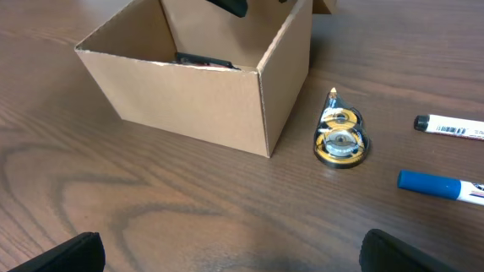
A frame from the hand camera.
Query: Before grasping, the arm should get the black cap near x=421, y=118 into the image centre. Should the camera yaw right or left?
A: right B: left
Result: A
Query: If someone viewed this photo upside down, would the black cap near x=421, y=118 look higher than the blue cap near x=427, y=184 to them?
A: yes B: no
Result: B
